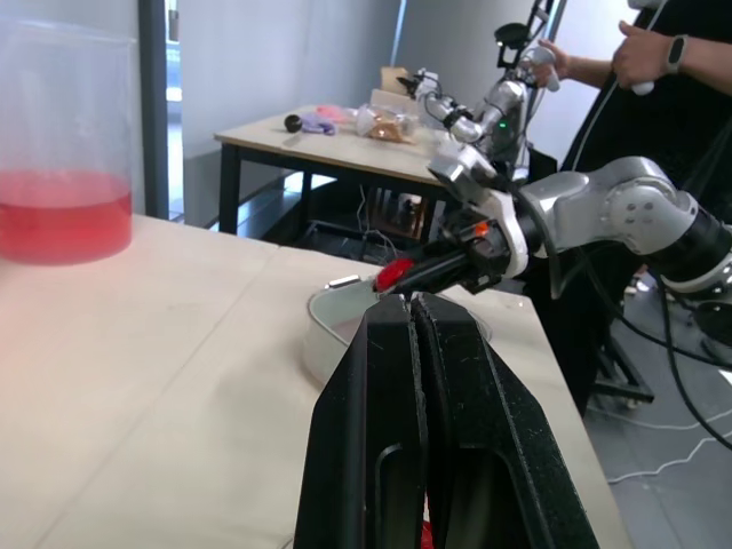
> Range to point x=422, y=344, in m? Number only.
0.075
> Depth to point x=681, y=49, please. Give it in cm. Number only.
78.3
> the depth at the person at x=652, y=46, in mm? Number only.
803
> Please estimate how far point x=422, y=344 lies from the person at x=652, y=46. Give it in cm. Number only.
98.0
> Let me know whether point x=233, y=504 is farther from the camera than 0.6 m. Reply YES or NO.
NO
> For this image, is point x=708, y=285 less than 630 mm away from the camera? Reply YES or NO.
YES
